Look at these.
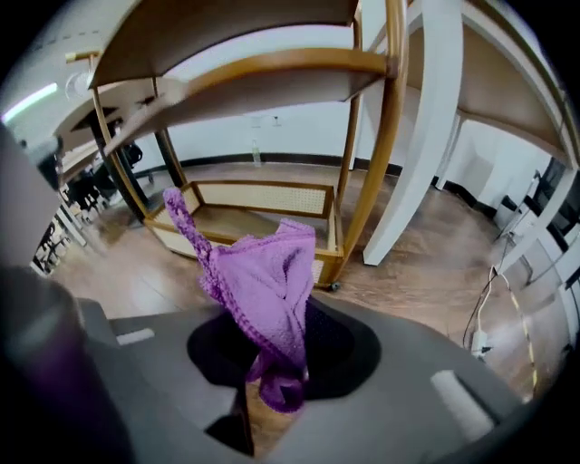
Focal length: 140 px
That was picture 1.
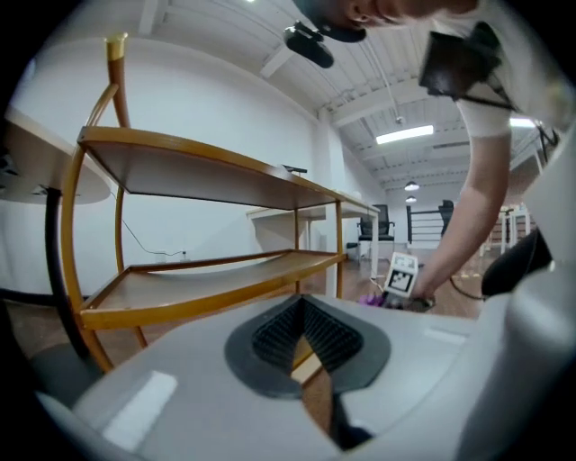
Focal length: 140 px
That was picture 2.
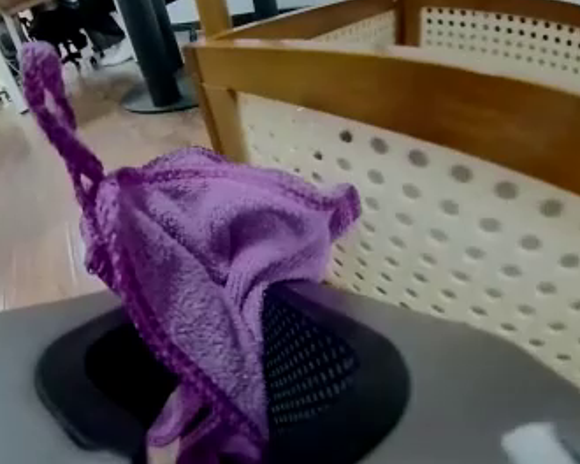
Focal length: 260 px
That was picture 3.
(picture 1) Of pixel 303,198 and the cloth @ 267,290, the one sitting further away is pixel 303,198.
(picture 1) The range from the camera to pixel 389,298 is 33.6 cm.
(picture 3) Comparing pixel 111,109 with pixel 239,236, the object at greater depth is pixel 111,109.
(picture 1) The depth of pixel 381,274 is 39.2 cm.
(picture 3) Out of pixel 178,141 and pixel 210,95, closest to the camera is pixel 210,95.
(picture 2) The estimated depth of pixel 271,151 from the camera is 159.6 cm.
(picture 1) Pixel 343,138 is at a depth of 90.4 cm.
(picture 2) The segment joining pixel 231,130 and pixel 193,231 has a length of 112.7 cm.
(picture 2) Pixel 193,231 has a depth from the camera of 98.3 cm.
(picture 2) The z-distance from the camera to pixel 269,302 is 9.4 cm.
